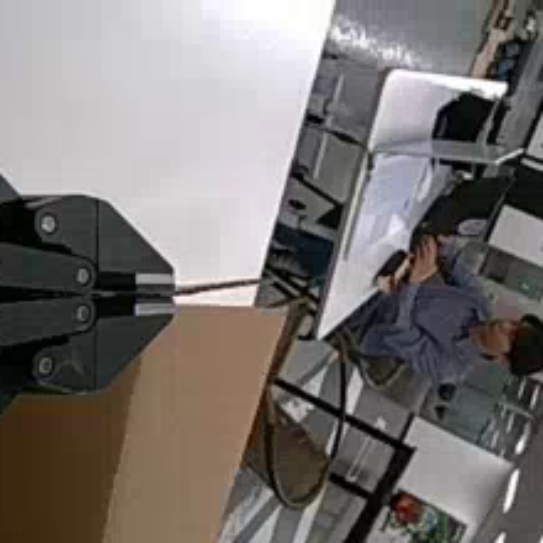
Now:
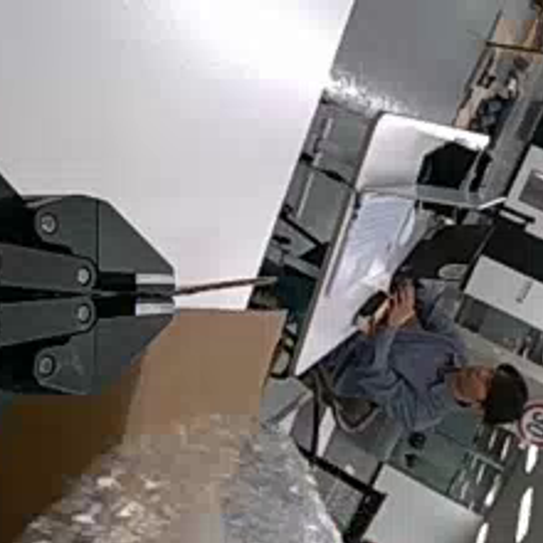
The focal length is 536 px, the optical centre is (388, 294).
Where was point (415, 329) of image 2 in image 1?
[439, 284]
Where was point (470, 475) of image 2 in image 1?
[500, 424]
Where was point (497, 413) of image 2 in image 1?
[522, 365]
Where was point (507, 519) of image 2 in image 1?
[537, 465]
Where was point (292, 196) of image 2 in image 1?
[305, 158]
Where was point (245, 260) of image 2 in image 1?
[255, 234]
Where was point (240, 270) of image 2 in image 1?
[251, 244]
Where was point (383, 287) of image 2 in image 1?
[403, 245]
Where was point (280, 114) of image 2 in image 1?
[278, 84]
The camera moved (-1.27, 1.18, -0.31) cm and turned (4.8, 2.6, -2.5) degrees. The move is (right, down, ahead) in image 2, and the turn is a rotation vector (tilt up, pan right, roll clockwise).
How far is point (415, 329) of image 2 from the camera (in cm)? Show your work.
Match in image 1: (439, 284)
Lens distortion: small
With the camera's turn undone = (439, 284) rotated by (-4.8, -2.6, 2.5) degrees = (414, 331)
Disparity in y = 331 - 329 = 2 px, too small to triangulate
Estimated depth: about 211.3 cm
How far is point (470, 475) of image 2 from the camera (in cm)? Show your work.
Match in image 1: (500, 424)
Lens distortion: small
With the camera's turn undone = (500, 424) rotated by (-4.8, -2.6, 2.5) degrees = (470, 476)
Disparity in y = 476 - 475 = 1 px, too small to triangulate
Estimated depth: about 1211.4 cm
